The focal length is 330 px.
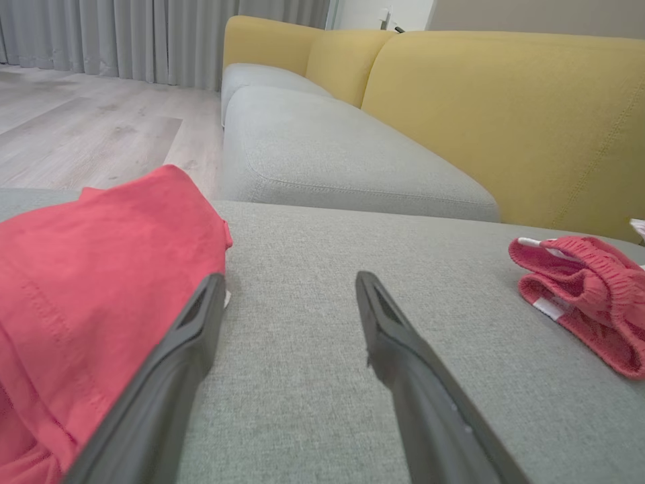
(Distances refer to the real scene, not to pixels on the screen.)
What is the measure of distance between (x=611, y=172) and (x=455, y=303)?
1.972 ft

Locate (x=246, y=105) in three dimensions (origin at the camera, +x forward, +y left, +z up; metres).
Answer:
(1.059, 0.246, 0.442)

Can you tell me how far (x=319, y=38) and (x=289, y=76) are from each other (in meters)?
0.496

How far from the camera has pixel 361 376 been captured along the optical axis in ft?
0.603

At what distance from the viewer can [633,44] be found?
61.6 cm

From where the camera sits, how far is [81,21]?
8.595ft

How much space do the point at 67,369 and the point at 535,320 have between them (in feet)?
0.990

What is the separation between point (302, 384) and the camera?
0.171 metres

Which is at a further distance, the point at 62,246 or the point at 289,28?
the point at 289,28

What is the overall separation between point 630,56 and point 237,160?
0.735 metres

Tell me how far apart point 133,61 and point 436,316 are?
3640 millimetres

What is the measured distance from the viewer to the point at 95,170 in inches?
46.28

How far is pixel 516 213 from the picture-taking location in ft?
2.482

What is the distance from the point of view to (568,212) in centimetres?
68.8

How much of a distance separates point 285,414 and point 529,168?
77.9 cm

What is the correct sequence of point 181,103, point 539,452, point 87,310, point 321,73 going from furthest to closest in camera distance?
point 181,103 → point 321,73 → point 539,452 → point 87,310

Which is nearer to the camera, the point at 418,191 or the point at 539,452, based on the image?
the point at 539,452

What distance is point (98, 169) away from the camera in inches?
46.87

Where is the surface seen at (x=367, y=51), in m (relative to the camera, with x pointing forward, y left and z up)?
(1.538, -0.203, 0.862)

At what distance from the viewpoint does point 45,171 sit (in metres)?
1.095

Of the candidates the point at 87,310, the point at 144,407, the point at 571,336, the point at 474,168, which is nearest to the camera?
the point at 144,407

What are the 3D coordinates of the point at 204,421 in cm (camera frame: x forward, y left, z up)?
(14.3, 5.4, -8.3)

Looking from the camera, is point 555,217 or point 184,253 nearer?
point 184,253
